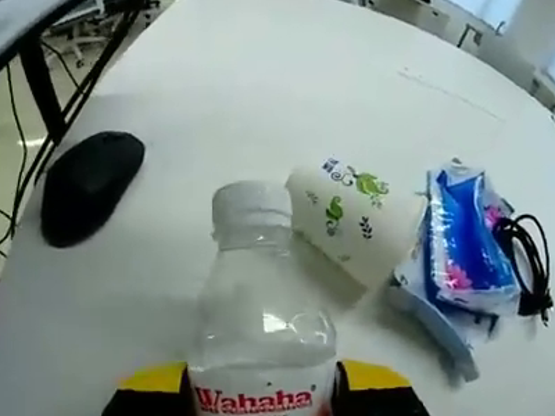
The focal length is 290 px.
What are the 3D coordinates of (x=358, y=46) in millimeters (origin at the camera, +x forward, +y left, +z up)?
(500, -161, 321)

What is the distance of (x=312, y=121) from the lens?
296 millimetres

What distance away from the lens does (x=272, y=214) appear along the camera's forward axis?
10.6 cm

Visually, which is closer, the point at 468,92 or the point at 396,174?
the point at 396,174

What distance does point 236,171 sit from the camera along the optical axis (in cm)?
23.3

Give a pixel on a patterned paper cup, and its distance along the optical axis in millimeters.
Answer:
(351, 218), 166 millimeters

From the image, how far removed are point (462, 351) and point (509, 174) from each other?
354 millimetres

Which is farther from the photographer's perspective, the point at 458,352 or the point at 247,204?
the point at 458,352

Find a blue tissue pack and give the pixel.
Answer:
(465, 239)

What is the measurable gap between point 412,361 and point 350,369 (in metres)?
0.110

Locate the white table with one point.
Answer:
(271, 74)

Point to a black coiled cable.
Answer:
(529, 260)

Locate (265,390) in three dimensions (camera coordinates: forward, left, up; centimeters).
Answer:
(7.5, 0.3, -5.4)

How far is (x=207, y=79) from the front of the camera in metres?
0.314

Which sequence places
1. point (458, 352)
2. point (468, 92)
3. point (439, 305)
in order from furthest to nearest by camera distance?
point (468, 92), point (439, 305), point (458, 352)

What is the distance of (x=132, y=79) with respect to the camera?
29.6 centimetres

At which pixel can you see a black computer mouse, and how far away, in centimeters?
(92,182), 17.4 centimeters

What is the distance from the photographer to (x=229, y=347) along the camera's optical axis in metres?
0.082

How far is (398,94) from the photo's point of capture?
0.396 m

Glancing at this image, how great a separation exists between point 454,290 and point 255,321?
6.40 inches

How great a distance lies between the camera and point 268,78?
0.338 m

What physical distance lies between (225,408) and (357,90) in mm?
388
